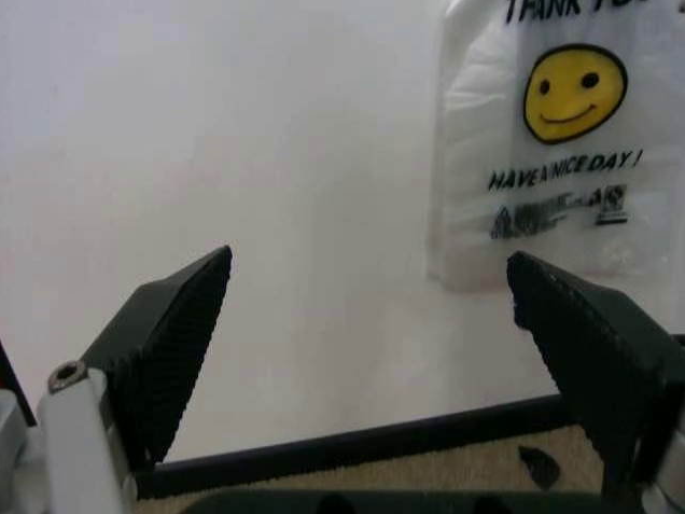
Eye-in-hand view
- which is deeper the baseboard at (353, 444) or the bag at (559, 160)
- the baseboard
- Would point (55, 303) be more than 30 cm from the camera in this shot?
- yes
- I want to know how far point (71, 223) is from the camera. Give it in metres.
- around 0.451 m
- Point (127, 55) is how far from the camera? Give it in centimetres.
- around 39.9 cm
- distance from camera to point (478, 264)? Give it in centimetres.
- around 48.6 cm
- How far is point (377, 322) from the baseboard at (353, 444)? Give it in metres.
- around 0.172 m
